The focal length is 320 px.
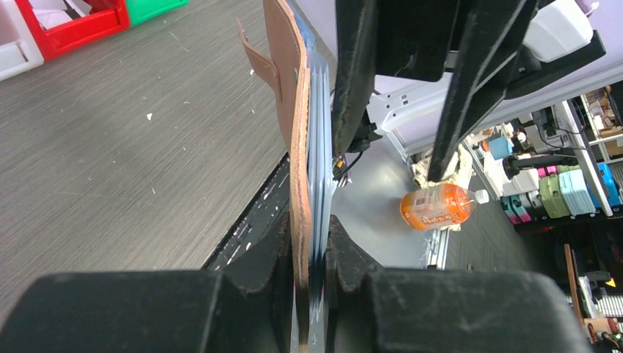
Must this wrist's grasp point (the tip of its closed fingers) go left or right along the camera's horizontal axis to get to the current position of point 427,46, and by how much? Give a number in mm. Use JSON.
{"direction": "right", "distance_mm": 63}

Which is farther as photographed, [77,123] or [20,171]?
[77,123]

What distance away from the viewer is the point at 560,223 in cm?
465.3

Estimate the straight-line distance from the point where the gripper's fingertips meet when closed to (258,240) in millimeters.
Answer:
374

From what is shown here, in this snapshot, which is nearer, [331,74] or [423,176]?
[331,74]

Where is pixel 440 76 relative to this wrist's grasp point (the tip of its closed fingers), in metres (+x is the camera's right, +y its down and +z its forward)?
(0.073, -0.074, 0.024)

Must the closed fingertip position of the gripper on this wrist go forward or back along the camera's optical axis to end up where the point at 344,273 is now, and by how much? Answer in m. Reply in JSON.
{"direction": "back", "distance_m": 0.075}

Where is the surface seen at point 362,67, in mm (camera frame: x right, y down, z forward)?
(24, -51, 147)

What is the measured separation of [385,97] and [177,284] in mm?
548

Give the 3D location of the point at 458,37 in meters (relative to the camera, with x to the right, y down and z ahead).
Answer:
(0.073, -0.070, 0.157)

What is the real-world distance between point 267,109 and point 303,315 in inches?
21.04

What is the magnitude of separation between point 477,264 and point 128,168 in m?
3.98

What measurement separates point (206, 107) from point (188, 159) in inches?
3.88

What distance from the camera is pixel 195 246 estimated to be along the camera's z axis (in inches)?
17.01

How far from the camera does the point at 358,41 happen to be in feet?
0.45

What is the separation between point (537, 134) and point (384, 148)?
1.498 ft

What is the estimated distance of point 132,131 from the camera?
0.42m

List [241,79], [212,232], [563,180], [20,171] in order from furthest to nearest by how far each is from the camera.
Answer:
1. [563,180]
2. [241,79]
3. [212,232]
4. [20,171]

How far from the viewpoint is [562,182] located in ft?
14.88

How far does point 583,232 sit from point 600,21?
5.50 meters

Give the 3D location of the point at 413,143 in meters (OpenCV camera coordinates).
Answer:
(0.302, -0.102, 0.934)

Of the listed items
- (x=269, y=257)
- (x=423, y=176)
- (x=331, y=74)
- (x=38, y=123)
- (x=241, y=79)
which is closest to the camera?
(x=269, y=257)

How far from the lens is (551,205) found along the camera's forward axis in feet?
15.18

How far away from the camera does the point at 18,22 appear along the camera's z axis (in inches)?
12.06

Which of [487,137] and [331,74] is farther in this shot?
[487,137]

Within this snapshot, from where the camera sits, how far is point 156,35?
1.567 feet

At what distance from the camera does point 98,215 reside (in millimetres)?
362
